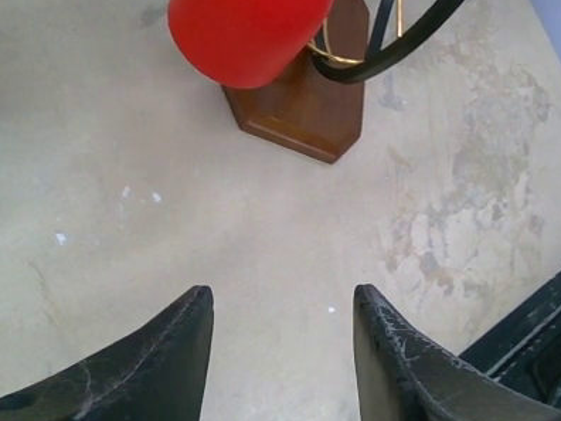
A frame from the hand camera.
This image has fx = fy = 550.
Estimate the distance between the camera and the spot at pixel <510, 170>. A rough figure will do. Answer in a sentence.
The depth of the spot at pixel <510, 170> is 24 in.
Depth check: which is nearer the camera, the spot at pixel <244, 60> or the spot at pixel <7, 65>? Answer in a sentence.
Comparing the spot at pixel <244, 60> and the spot at pixel <7, 65>, the smaller distance from the camera belongs to the spot at pixel <244, 60>.
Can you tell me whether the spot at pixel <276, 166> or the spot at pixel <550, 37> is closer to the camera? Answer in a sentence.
Out of the spot at pixel <276, 166> and the spot at pixel <550, 37>, closest to the camera is the spot at pixel <276, 166>.
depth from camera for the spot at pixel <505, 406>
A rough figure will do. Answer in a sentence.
Relative to the camera, the spot at pixel <505, 406> sits at a depth of 3 in.
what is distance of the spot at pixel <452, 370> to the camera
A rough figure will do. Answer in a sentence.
The spot at pixel <452, 370> lies at roughly 3 in from the camera.
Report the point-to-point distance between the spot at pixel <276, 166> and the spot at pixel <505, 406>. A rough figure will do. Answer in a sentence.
The spot at pixel <276, 166> and the spot at pixel <505, 406> sit about 16 in from each other.
